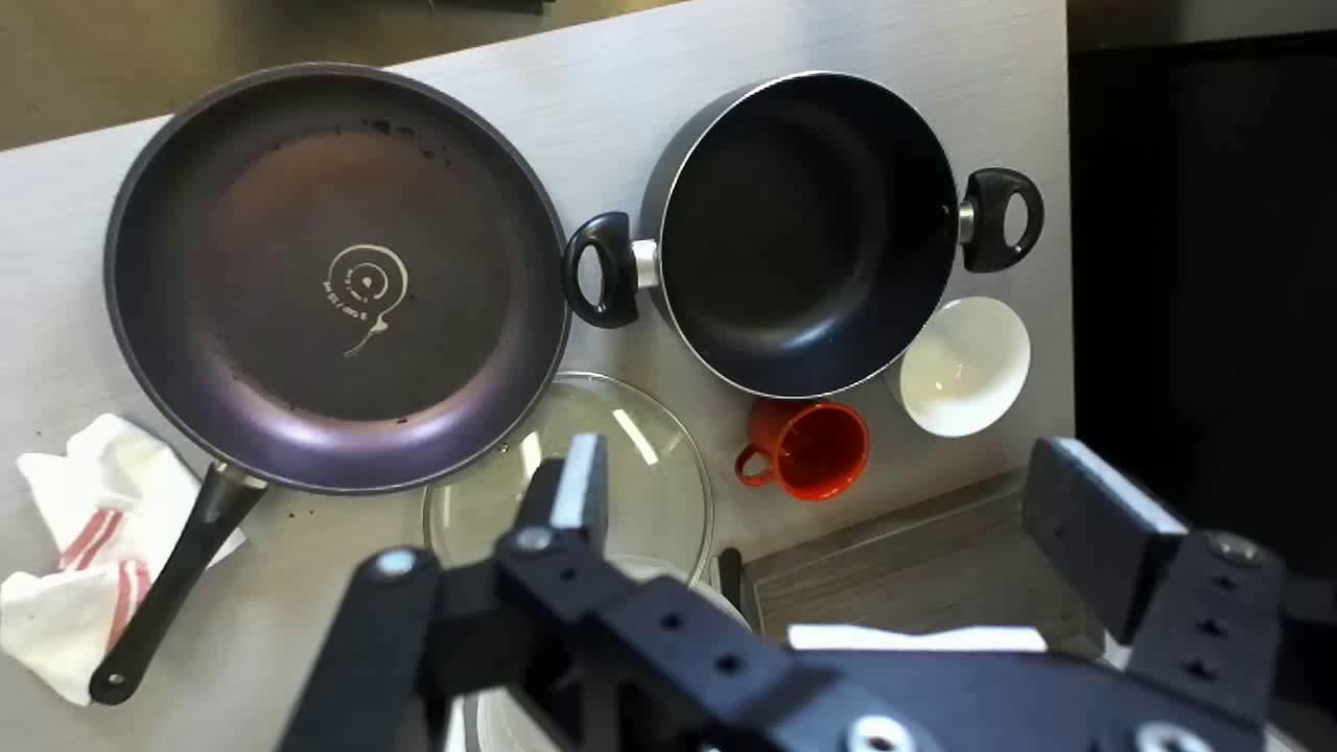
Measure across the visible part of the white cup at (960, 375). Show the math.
Actual size ≈ 13.8 cm
Edge pixels: (921, 428), (1011, 309)
Size in pixels = √((1011 - 921)² + (428 - 309)²) = 149 px
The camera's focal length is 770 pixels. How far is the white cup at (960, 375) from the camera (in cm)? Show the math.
Distance from the camera = focal length × actual size / size in pixels = 770 × 13.8 / 149 = 71.3 cm
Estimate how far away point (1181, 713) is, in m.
0.075
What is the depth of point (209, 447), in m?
0.551
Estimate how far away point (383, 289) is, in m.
0.600
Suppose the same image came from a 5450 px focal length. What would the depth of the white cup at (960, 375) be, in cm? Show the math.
Distance from the camera = focal length × actual size / size in pixels = 5450 × 13.8 / 149 = 504.8 cm
